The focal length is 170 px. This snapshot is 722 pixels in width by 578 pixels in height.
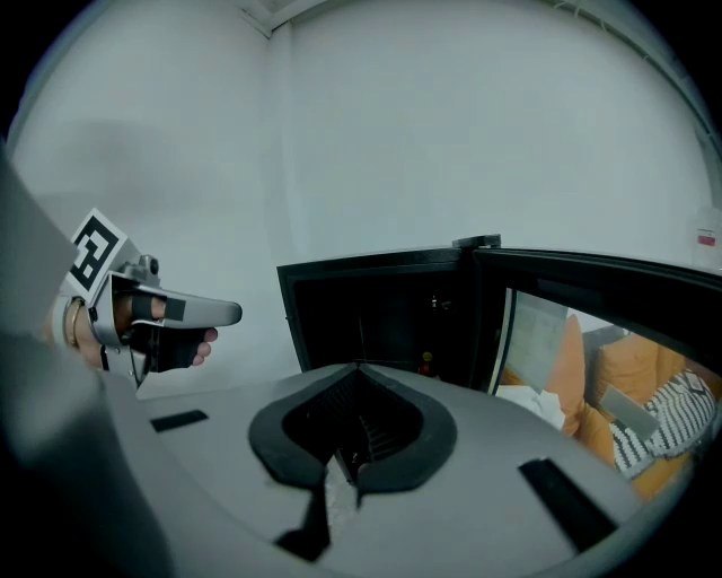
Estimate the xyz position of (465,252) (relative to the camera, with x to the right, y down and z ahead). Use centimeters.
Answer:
(15.3, -4.5, 22.4)

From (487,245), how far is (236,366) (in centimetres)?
77.0

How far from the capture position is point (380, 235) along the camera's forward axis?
59.1cm

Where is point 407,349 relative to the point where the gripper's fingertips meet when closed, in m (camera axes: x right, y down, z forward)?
(0.181, 0.190, 0.484)

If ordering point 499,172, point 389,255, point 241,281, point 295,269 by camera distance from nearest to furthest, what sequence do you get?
point 389,255
point 295,269
point 499,172
point 241,281

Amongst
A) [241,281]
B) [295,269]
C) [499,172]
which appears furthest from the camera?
[241,281]

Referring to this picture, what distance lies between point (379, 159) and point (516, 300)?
60.0 cm

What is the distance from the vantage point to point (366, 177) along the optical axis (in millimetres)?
557

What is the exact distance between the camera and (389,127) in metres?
0.483

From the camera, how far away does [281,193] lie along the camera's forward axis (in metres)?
0.617

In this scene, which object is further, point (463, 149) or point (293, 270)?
point (463, 149)

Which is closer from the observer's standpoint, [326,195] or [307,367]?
[307,367]

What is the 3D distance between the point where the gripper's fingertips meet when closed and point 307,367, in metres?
0.315

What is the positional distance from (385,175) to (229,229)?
593mm

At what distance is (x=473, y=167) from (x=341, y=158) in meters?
0.471

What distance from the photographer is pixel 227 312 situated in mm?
148

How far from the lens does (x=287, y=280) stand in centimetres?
32.8

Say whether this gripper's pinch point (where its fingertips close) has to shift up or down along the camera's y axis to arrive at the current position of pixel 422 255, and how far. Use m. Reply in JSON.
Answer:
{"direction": "up", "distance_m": 0.095}

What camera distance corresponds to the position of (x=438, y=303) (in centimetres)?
30.4

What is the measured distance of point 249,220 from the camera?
23.78 inches

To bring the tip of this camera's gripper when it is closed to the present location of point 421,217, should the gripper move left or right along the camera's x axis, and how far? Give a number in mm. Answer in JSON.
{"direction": "right", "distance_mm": 211}

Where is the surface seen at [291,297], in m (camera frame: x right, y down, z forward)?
(-0.140, 0.029, 0.333)

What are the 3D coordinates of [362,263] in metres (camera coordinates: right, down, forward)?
(0.004, -0.032, 0.276)

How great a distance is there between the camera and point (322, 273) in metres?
0.302

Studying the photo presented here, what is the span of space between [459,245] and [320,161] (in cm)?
63.6

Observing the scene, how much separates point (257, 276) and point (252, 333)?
23.2 cm

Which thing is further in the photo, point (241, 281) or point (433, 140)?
point (241, 281)
